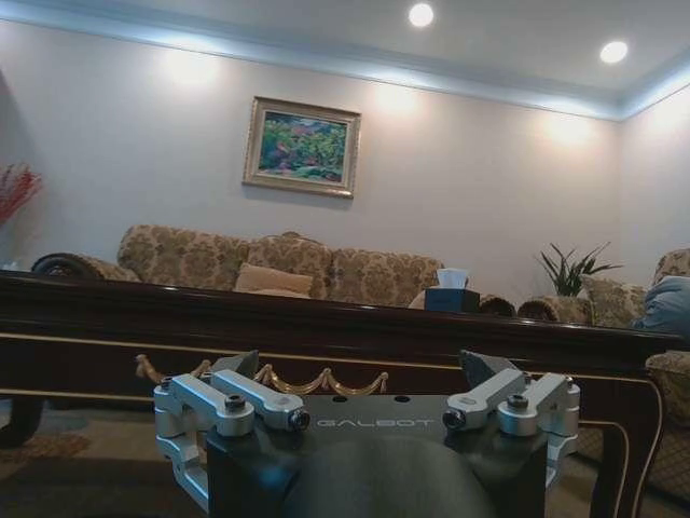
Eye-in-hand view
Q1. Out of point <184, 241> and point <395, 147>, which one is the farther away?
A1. Point <395, 147>

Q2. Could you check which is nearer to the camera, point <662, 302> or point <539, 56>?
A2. Point <662, 302>

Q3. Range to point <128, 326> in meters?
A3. 0.73 m

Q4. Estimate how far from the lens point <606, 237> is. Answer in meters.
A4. 3.41 m

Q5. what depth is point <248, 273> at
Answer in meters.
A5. 2.55 m

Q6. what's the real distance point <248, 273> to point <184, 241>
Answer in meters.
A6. 0.45 m

